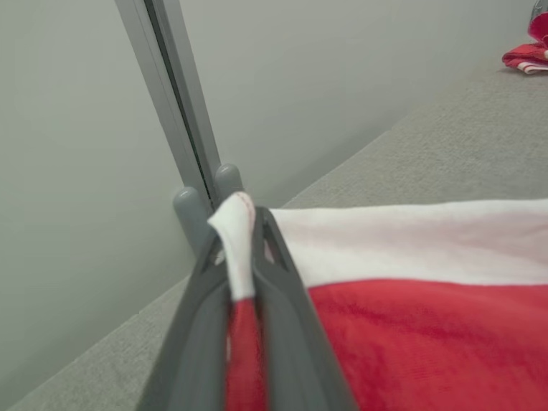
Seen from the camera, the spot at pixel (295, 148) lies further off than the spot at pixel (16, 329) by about 191 millimetres.
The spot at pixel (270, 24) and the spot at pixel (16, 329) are 500 millimetres apart.
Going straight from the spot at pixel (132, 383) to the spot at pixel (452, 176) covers 210 millimetres.
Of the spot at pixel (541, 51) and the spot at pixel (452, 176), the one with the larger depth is the spot at pixel (541, 51).
